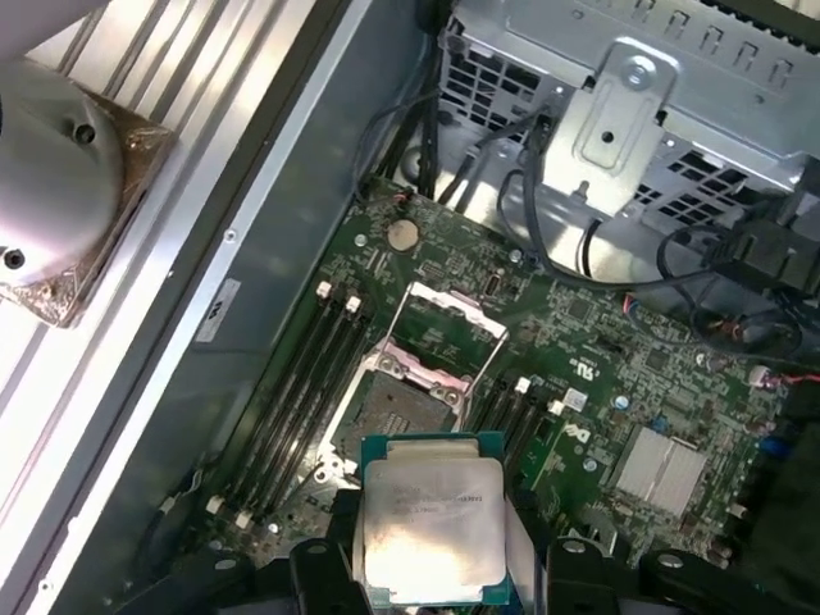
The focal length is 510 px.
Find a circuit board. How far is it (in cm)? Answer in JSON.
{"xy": [596, 402], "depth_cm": 32.1}
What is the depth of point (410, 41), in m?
0.291
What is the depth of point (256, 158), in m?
0.184
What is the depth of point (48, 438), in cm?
35.0
